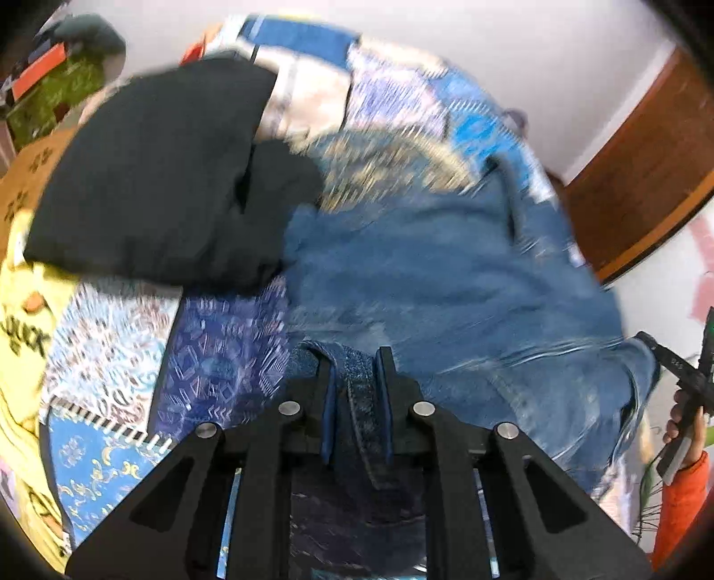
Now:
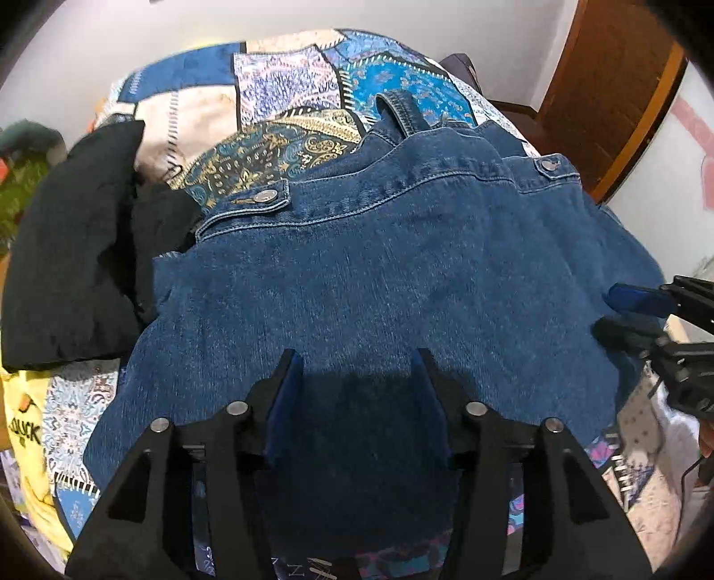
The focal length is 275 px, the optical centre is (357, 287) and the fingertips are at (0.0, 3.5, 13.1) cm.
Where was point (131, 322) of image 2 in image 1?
[251, 259]
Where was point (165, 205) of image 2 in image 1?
[304, 166]
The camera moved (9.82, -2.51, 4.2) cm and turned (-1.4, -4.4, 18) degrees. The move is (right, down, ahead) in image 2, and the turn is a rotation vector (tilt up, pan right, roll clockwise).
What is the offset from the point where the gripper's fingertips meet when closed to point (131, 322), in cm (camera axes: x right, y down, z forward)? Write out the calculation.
Same point in image 1: (251, 259)
Lens distortion: too large to triangulate
Depth ≈ 14.7 cm
Right of the camera ≈ -16.4 cm
Down from the camera ≈ 2.5 cm
From the fingertips = (right, down, depth) - fingertips = (-16.4, 2.5, 14.7) - (0.0, 3.5, 13.1) = (-16.4, -1.0, 1.6) cm
Is that point where the fingertips would close? no
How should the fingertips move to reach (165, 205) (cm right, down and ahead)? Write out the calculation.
Same point in image 1: (304, 166)
Lens distortion: too large to triangulate
Depth ≈ 19.1 cm
Right of the camera ≈ -17.0 cm
Down from the camera ≈ -7.3 cm
From the fingertips = (right, down, depth) - fingertips = (-17.0, -7.3, 19.1) - (0.0, 3.5, 13.1) = (-17.0, -10.8, 6.0) cm
Is that point where the fingertips would close? no
